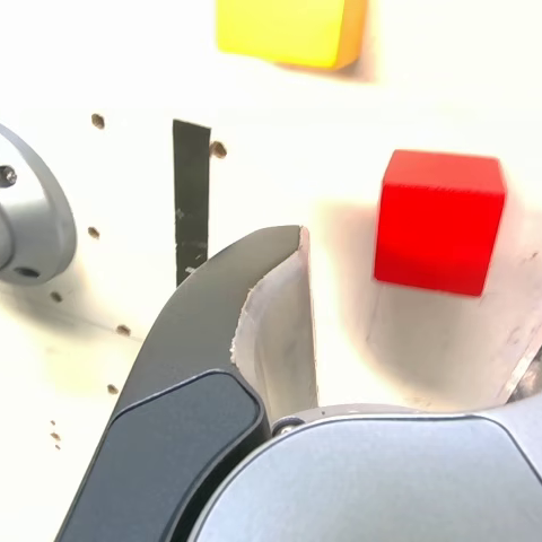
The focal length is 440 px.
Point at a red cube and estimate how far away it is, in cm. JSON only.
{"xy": [442, 220], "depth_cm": 14.8}
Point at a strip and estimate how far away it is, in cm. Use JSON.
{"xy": [190, 198], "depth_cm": 22.0}
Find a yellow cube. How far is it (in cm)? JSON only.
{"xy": [286, 28], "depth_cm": 13.1}
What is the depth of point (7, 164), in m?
0.224
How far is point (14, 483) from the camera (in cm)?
47.3
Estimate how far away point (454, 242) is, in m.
0.150
